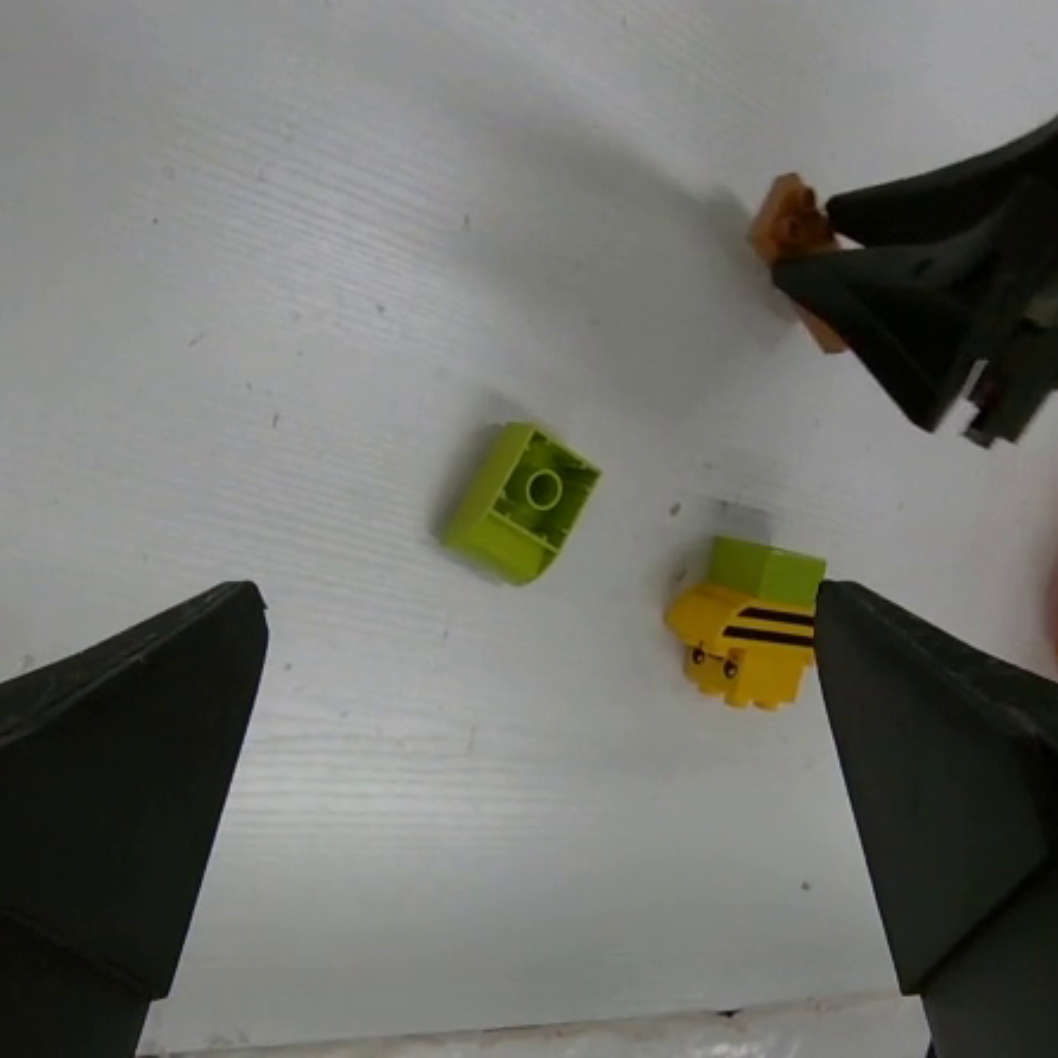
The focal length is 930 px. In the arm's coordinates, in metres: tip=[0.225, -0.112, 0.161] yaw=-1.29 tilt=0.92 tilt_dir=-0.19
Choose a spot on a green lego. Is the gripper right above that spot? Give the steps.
Green lego: at (527, 494)
Spot straight below the gripper: (290, 512)
Error right in the image ≈ 0.071 m
Error up in the image ≈ 0.004 m
Image right, in the arm's axes = (cos(yaw), sin(yaw)) = (cos(-1.29), sin(-1.29)) = (0.277, -0.961)
Image up, in the arm's axes = (-sin(yaw), cos(yaw)) = (0.961, 0.277)
Move = error right × image right + error up × image up = 0.071 × (0.277, -0.961) + 0.004 × (0.961, 0.277) = (0.024, -0.067) m
New position = tip + move = (0.225, -0.112) + (0.024, -0.067) = (0.249, -0.179) m
Distance to move = √(0.024² + (-0.067)²) = 0.071 m
Lined up (within 0.02 m)? 0.071 ≥ 0.02, so no
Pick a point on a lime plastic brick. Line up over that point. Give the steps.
Lime plastic brick: at (755, 570)
Spot straight below the gripper: (290, 512)
Error right in the image ≈ 0.165 m
Error up in the image ≈ -0.030 m
Image right, in the arm's axes = (cos(yaw), sin(yaw)) = (cos(-1.29), sin(-1.29)) = (0.277, -0.961)
Image up, in the arm's axes = (-sin(yaw), cos(yaw)) = (0.961, 0.277)
Move = error right × image right + error up × image up = 0.165 × (0.277, -0.961) + (-0.030) × (0.961, 0.277) = (0.017, -0.167) m
New position = tip + move = (0.225, -0.112) + (0.017, -0.167) = (0.242, -0.279) m
Distance to move = √(0.017² + (-0.167)²) = 0.168 m
Lined up to begin with (within 0.02 m)? 0.168 ≥ 0.02, so no
